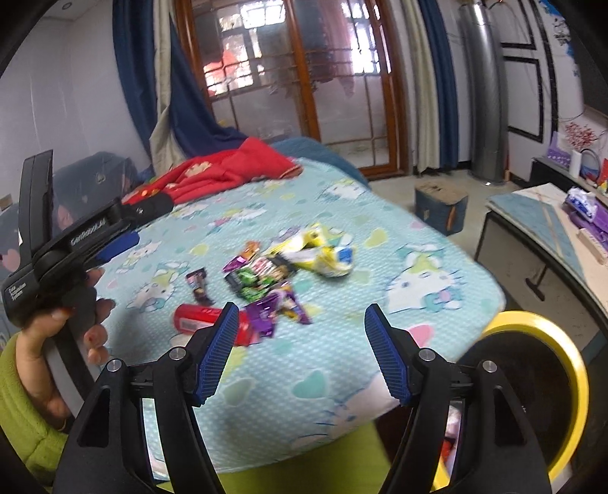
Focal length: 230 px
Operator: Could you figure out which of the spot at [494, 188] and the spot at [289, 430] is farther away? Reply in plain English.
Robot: My answer is the spot at [494, 188].
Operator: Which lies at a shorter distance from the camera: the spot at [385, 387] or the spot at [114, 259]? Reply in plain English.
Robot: The spot at [385, 387] is the nearer one.
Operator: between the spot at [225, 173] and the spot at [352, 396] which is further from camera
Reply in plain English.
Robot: It would be the spot at [225, 173].
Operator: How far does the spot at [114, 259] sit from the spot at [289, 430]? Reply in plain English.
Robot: 54.4 cm or so.
